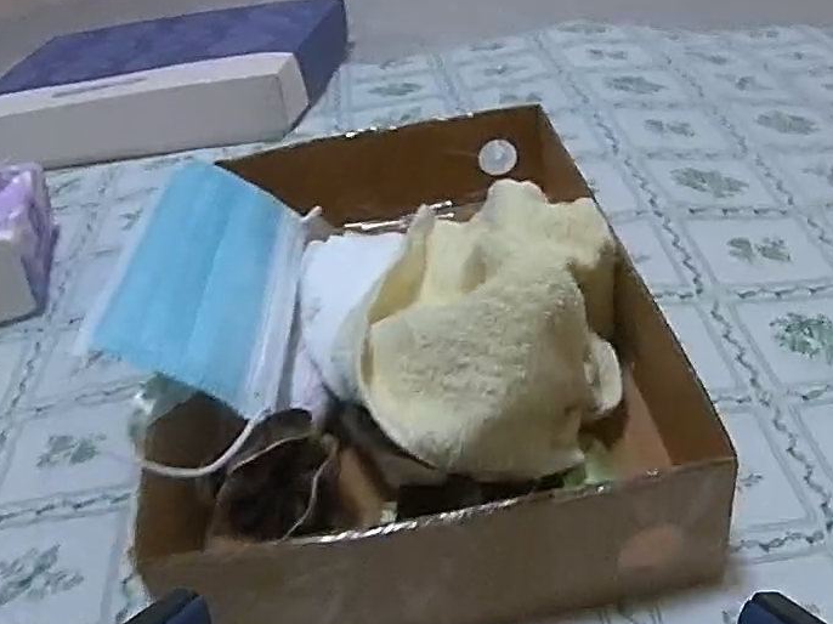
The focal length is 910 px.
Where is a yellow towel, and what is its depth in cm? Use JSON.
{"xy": [487, 359], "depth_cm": 32.3}
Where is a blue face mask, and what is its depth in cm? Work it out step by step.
Pixel: (197, 310)
Edge pixels: (113, 281), (284, 371)
Span in the image = √((284 − 113)² + (371 − 281)²) = 193 px
Physical span ≈ 8.7 cm
Distance = focal length × physical span / span in the image = 910 × 8.7 / 193 = 41.0 cm
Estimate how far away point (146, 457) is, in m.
0.333
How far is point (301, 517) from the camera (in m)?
0.353
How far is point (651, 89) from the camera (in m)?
0.722
